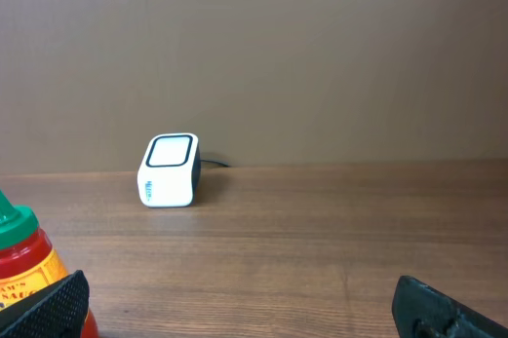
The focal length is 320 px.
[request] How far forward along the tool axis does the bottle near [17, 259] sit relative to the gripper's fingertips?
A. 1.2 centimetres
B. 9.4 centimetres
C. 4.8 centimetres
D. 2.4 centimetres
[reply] B
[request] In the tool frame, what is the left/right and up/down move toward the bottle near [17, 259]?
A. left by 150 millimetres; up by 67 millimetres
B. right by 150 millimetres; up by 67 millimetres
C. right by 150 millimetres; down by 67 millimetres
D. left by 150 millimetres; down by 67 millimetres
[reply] D
